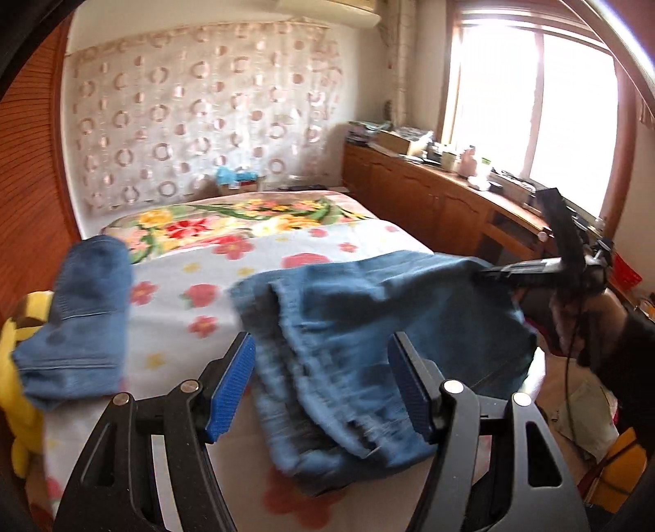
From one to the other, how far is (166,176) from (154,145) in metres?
0.28

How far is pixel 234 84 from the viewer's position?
4.723 feet

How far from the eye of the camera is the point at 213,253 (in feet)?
1.30

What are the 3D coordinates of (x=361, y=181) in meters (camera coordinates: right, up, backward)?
(0.348, 0.802, -2.059)

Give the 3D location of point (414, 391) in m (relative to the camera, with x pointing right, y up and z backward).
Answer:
(0.032, -0.040, -0.077)

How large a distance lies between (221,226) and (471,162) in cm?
155.8

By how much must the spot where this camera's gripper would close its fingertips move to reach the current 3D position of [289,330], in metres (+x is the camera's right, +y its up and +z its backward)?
(-0.027, -0.013, -0.084)

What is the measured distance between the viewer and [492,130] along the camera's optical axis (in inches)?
51.60

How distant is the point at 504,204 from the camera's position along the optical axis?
1.07 m

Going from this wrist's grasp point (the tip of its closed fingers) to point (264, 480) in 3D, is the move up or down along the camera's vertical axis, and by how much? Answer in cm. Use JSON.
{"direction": "down", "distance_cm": 13.0}

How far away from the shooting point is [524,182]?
1.15 metres

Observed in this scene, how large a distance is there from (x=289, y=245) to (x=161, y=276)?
8.73 inches

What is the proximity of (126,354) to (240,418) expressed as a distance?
158mm

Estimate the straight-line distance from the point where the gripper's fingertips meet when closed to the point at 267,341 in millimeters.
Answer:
103

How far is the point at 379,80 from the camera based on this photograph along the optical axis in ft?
6.03

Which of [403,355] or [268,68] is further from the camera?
[268,68]

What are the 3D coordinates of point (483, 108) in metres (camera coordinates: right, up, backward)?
(1.215, 1.247, -1.295)

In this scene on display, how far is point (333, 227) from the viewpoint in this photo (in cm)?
50.4

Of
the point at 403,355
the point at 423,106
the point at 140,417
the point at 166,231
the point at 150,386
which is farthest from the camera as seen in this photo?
the point at 423,106

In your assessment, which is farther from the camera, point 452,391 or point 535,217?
point 535,217

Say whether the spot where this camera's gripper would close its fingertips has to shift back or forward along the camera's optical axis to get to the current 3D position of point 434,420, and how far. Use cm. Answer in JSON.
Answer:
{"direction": "back", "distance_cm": 7.0}

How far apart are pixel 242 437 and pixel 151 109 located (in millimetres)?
2091

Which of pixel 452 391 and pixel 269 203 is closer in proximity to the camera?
pixel 452 391

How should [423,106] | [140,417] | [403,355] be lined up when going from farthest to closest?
[423,106] > [403,355] > [140,417]

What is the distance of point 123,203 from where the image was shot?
1.53m

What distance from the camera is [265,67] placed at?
1.44m

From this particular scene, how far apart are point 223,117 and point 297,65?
0.74m
